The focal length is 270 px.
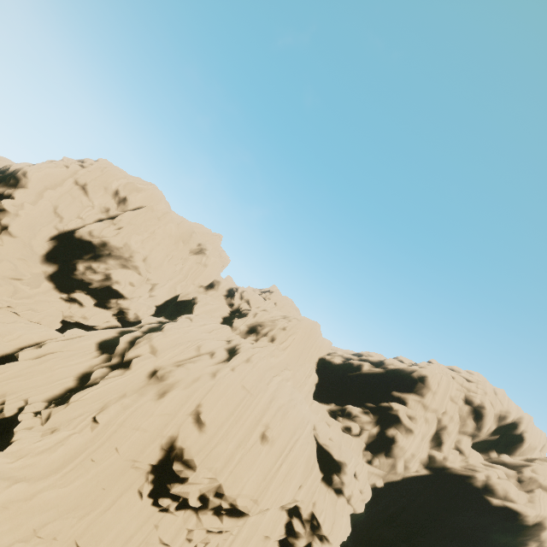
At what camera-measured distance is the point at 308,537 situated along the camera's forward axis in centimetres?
2547

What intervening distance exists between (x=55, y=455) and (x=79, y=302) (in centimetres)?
2607

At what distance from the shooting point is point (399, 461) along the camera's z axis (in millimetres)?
31750

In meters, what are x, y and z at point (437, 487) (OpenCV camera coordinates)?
(19.26, 25.20, 32.19)

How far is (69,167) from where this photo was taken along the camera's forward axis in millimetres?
32406

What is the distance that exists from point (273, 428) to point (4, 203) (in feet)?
119

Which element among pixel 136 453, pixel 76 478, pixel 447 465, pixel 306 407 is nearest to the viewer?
pixel 76 478

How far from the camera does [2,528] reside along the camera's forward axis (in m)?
14.3

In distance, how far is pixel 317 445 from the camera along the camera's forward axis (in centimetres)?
2852

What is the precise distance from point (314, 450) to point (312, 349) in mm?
16711

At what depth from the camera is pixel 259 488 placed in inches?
840

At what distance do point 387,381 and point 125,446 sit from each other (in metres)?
30.3

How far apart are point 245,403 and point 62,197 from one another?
31048mm

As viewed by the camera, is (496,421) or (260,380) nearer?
(260,380)

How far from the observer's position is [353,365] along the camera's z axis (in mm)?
39688

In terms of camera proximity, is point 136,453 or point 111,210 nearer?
point 136,453

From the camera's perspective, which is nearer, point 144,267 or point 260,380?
point 260,380

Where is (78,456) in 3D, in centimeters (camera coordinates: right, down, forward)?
(-1318, 1237, 1845)

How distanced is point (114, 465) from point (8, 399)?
9551 millimetres

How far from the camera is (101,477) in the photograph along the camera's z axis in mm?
18953

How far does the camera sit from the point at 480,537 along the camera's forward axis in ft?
102

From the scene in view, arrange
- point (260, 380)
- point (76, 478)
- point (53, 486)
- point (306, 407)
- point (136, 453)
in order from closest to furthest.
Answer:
point (53, 486) < point (76, 478) < point (136, 453) < point (260, 380) < point (306, 407)

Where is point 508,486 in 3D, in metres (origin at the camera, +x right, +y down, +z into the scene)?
(25.73, 23.39, 30.00)
